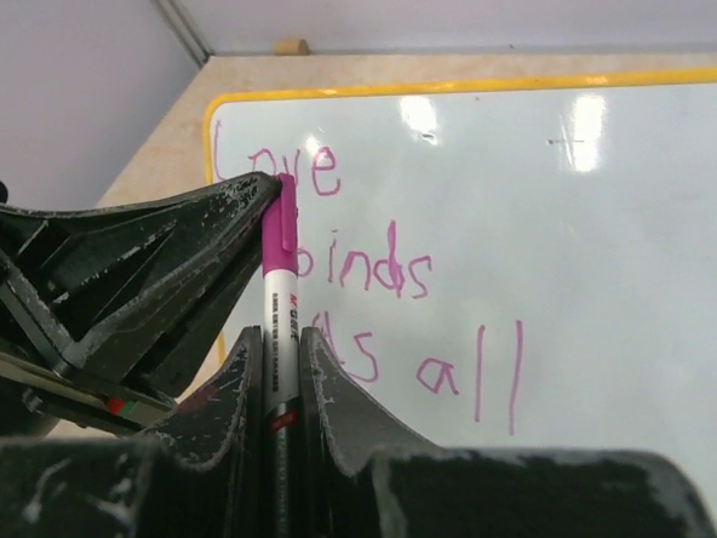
Between the point at column 692, row 278 and the marker at pixel column 277, row 304, the greater distance from the camera belongs to the point at column 692, row 278.
The distance between the lens and the whiteboard at pixel column 635, row 189 is 24 cm.
The point at column 303, row 262 appears at a camera distance of 35 cm.
From the viewpoint of this photo, the point at column 15, row 286 is 16 cm away.
Of the point at column 360, row 144 and the point at column 701, row 314, the one sitting further away is the point at column 360, row 144.
The camera is separated from the point at column 658, row 228 by 24 cm.
The estimated depth of the point at column 325, row 164 from the camera is 33 cm.
